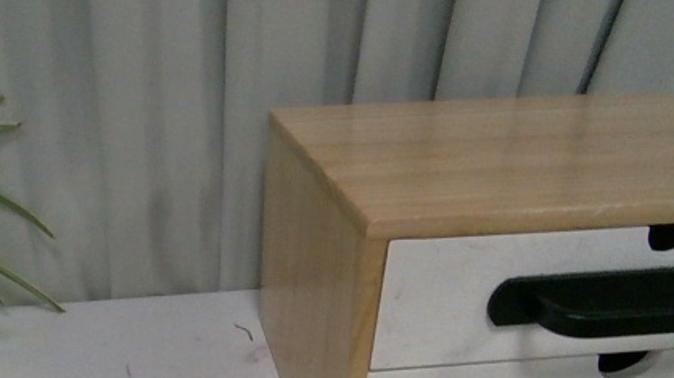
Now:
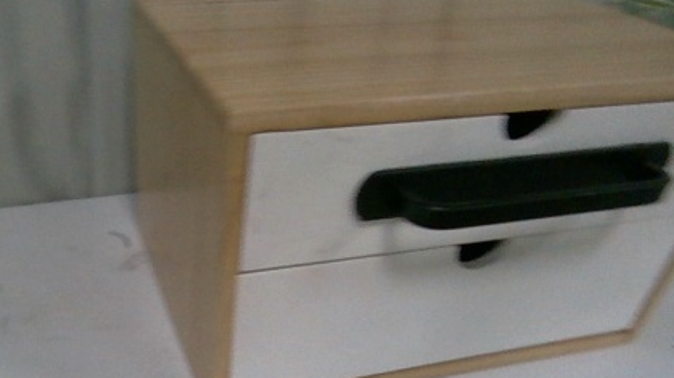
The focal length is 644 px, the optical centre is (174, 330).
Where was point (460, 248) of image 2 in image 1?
[600, 358]
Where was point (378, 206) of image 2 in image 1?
[514, 312]
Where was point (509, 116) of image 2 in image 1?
[654, 228]
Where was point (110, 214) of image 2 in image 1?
[235, 308]
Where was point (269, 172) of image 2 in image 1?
[403, 276]
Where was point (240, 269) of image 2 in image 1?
[371, 367]
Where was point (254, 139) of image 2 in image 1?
[390, 244]
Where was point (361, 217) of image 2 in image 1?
[495, 323]
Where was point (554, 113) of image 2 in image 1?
out of view
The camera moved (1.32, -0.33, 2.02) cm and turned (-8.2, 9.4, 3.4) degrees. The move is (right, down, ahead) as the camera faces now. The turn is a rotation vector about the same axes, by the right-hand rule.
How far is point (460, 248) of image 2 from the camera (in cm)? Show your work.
In image 1: (600, 358)
Lens distortion: small
Without the rotation = (600, 358) rotated by (8.2, -9.4, -3.4) degrees = (462, 247)
Shift in x = 462 - 460 = 2 px, too small to triangulate
Depth ~ 38.3 cm
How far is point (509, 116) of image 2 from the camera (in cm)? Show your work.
In image 1: (654, 228)
Lens distortion: small
Without the rotation = (654, 228) rotated by (8.2, -9.4, -3.4) degrees = (510, 122)
Shift in y = 122 - 116 = 6 px, too small to triangulate
Depth ~ 33.4 cm
